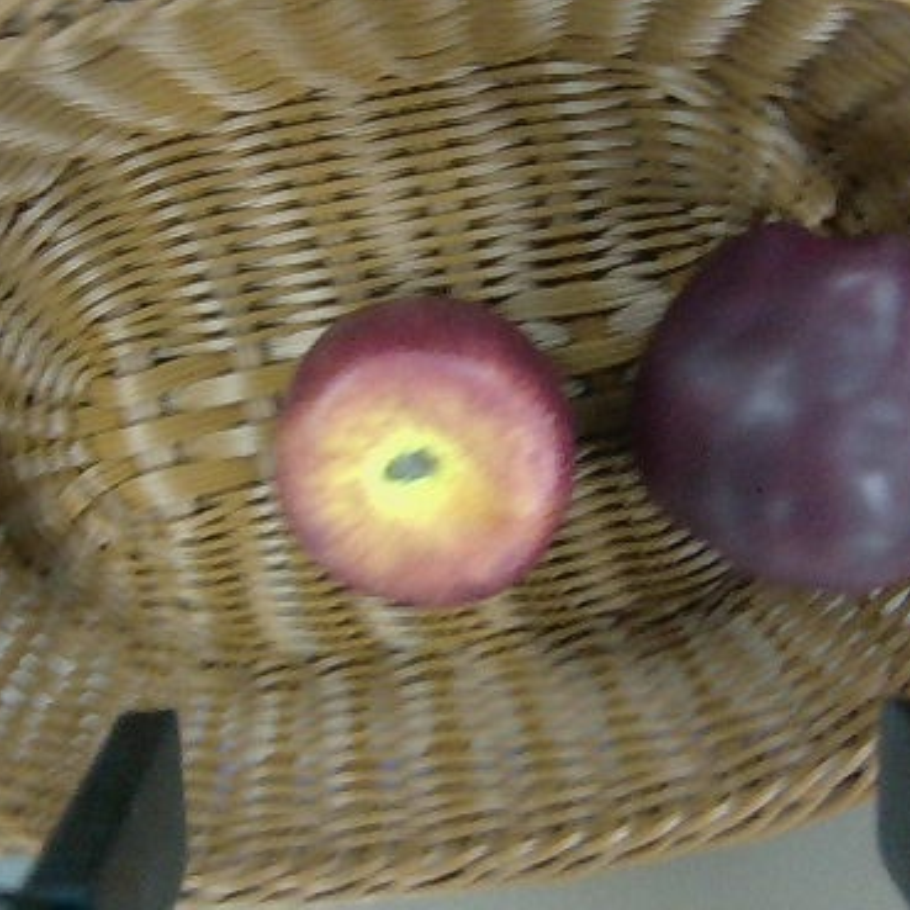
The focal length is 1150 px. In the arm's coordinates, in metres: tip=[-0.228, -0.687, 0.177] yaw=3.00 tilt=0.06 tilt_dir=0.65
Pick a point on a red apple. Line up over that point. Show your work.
Red apple: at (425, 440)
Spot straight below the gripper: (509, 512)
Gap right in the image ≈ -0.019 m
Gap up in the image ≈ 0.017 m
Image right, in the arm's axes = (cos(yaw), sin(yaw)) = (cos(3.00), sin(3.00)) = (-0.990, 0.141)
Image up, in the arm's axes = (-sin(yaw), cos(yaw)) = (-0.141, -0.990)
Move = gap right × image right + gap up × image up = -0.019 × (-0.990, 0.141) + 0.017 × (-0.141, -0.990) = (0.016, -0.020) m
Target = tip + move = (-0.228, -0.687) + (0.016, -0.020) = (-0.212, -0.707) m
Length of the move = √(0.016² + (-0.020)²) = 0.026 m
Lined up to begin with (within 0.02 m)? 0.026 ≥ 0.02, so no
